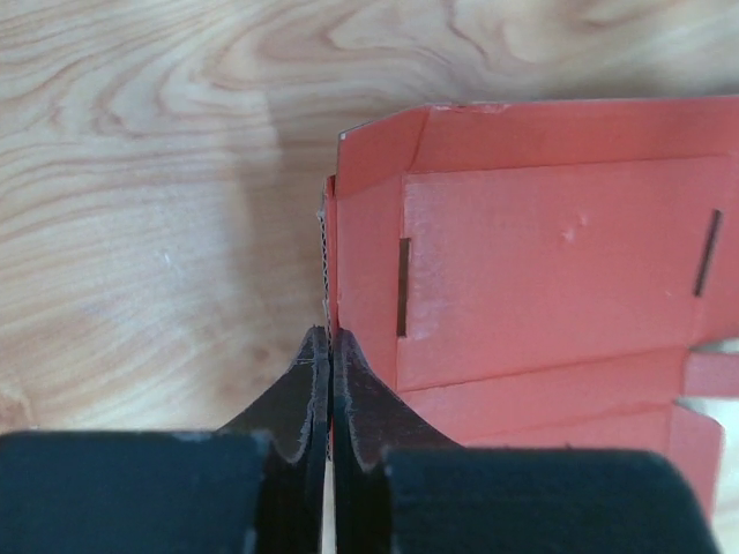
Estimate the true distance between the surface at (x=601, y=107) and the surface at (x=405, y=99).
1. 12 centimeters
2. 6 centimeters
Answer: 2
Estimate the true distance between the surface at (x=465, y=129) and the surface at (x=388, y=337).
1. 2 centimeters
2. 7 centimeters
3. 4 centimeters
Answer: 2
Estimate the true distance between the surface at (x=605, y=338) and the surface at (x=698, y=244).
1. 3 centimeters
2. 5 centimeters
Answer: 2
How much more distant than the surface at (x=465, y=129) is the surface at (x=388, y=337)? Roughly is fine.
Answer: 2 centimeters
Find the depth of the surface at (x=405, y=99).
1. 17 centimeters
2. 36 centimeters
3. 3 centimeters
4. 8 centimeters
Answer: 1
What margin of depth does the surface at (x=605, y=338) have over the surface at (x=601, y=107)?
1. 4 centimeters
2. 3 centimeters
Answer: 1
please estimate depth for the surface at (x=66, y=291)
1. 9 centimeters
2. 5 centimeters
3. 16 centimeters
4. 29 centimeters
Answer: 3
